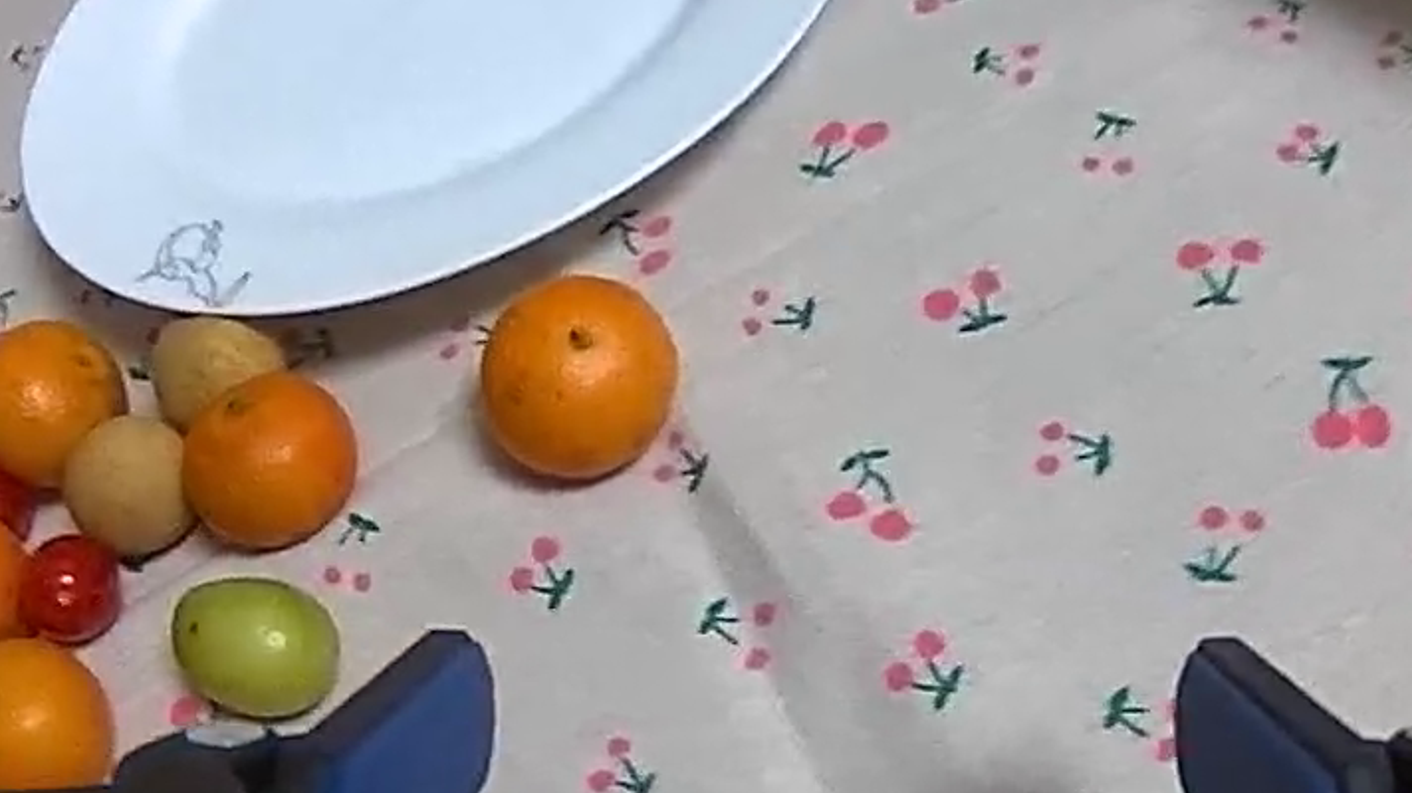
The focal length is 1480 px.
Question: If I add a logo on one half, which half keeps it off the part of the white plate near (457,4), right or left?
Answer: right

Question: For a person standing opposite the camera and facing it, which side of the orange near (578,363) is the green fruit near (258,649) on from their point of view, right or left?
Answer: right

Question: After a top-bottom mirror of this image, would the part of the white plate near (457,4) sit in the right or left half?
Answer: left

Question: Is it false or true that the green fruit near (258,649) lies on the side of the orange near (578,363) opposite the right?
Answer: true

